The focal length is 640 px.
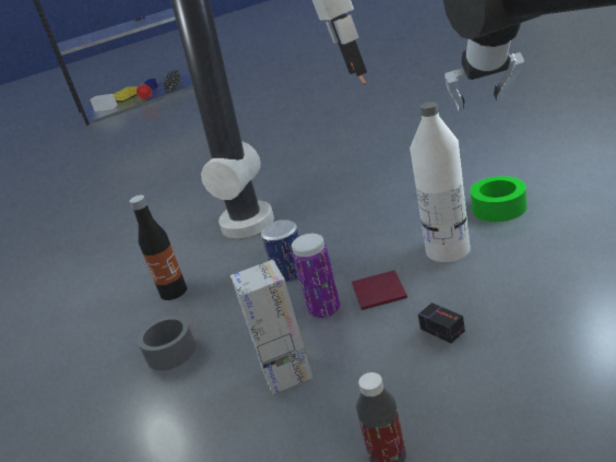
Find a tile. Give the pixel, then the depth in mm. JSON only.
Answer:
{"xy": [378, 289], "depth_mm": 1218}

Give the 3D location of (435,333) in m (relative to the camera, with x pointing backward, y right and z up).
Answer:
(-1.079, 0.214, -0.172)

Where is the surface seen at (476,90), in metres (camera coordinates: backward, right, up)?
(-2.012, 0.531, 0.444)

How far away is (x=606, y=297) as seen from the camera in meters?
1.073

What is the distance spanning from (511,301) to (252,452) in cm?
50.8

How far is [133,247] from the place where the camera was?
1.604 metres

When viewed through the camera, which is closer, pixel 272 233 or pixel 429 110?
pixel 429 110

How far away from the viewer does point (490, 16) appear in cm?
81.7

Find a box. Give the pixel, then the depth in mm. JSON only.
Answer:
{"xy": [441, 322], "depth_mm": 1057}

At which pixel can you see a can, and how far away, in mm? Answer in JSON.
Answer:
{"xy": [281, 246], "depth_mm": 1272}

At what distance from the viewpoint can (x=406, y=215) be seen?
56.86 inches

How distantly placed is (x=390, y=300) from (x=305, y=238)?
198 millimetres

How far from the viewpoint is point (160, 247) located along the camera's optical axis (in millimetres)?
1299

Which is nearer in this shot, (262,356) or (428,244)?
(262,356)

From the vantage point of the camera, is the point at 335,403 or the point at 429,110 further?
the point at 429,110

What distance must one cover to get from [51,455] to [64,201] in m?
1.083

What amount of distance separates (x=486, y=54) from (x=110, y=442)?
0.840m

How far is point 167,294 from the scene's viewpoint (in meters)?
1.351

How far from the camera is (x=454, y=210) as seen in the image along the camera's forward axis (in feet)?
3.946

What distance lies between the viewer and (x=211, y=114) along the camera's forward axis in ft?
4.541
